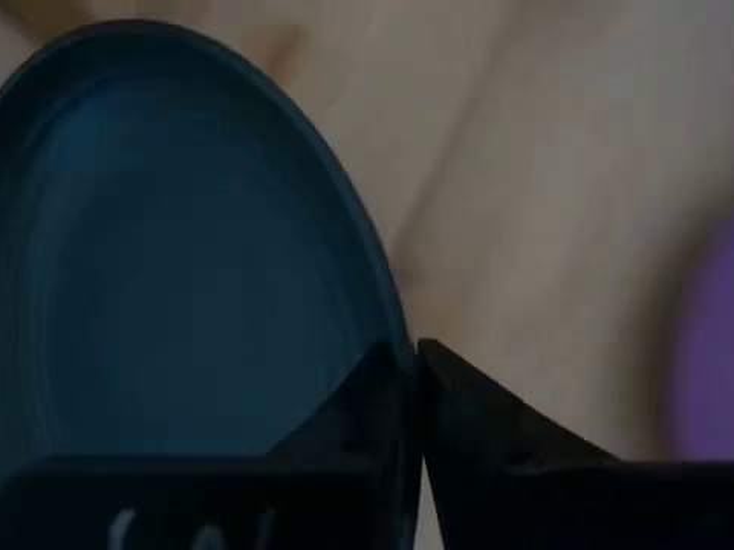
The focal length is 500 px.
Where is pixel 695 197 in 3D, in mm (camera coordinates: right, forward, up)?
(140, 209, 33)

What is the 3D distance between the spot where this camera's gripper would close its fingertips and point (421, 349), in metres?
0.011

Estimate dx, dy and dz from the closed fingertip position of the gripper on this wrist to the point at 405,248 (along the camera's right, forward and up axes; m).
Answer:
(0.006, 0.094, 0.031)

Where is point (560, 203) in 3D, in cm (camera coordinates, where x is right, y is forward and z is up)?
(8.1, 20.7, 3.0)

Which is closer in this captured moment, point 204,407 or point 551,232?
point 204,407

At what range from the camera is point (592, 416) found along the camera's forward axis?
203 mm

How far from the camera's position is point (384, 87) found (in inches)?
8.13

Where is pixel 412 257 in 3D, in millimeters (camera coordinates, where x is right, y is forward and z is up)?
(18, 203, 7)

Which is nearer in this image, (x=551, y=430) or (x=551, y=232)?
(x=551, y=430)

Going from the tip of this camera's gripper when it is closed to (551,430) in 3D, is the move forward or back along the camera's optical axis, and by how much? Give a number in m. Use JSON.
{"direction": "back", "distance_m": 0.043}

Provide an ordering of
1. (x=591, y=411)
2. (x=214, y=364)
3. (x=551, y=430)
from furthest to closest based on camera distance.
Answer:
(x=591, y=411) > (x=214, y=364) > (x=551, y=430)

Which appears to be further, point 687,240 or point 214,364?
point 687,240

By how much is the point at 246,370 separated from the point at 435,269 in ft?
0.314

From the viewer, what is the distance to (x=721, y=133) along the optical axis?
0.693ft

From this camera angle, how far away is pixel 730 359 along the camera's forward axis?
202 mm

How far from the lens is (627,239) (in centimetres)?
20.7

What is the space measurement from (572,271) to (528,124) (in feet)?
0.211

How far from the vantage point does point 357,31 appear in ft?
0.680

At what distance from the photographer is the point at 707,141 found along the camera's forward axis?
0.692 feet

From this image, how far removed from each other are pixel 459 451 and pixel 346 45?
0.182m

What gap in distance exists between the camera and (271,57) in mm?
205

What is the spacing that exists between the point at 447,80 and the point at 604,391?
0.146 metres

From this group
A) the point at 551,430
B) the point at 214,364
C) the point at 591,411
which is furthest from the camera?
the point at 591,411

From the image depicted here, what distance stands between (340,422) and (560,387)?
161 mm

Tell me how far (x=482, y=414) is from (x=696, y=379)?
0.177 m

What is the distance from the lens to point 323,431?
65 mm

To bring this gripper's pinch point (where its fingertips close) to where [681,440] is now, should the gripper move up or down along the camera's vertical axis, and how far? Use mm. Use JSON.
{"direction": "down", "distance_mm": 48}
